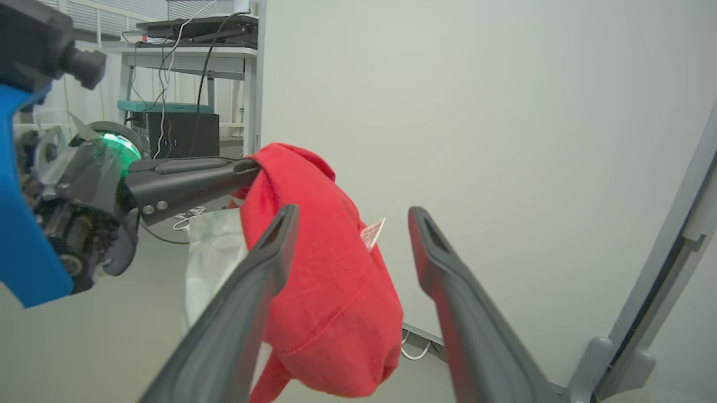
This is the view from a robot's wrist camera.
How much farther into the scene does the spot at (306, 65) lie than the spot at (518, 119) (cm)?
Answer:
17.6
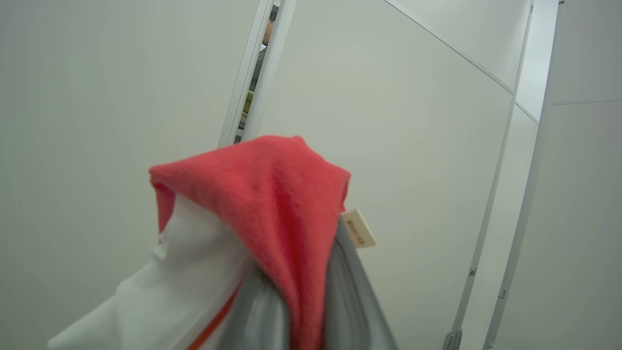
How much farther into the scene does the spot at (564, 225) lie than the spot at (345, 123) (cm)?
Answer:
12.7
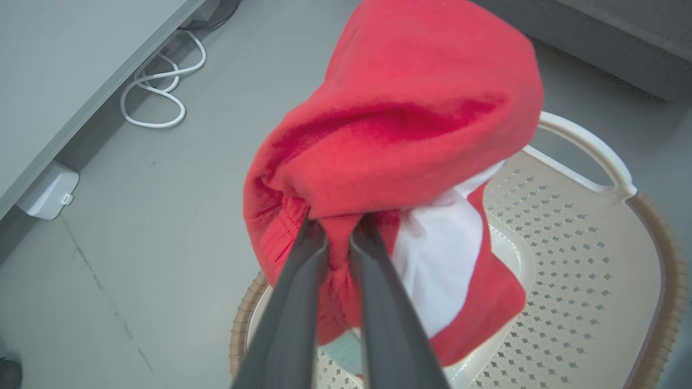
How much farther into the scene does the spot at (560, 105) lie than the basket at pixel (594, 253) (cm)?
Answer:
14.0
